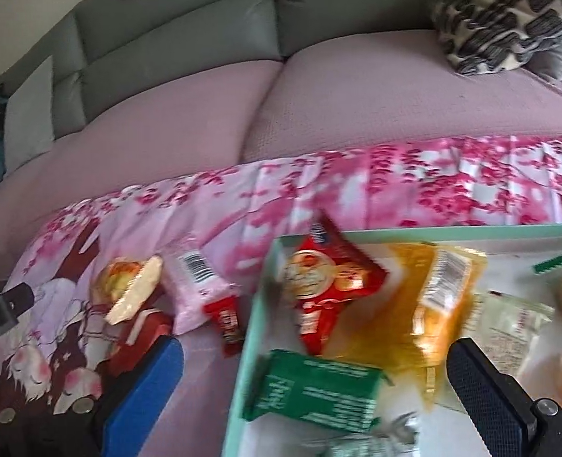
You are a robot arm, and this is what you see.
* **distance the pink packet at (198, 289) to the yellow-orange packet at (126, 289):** 6.5cm
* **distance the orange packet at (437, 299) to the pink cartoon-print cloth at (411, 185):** 15.8cm
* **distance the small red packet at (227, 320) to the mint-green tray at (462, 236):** 18.8cm
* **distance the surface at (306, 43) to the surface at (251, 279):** 77.2cm
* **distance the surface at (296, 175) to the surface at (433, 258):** 20.6cm
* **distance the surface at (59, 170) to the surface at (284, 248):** 76.2cm
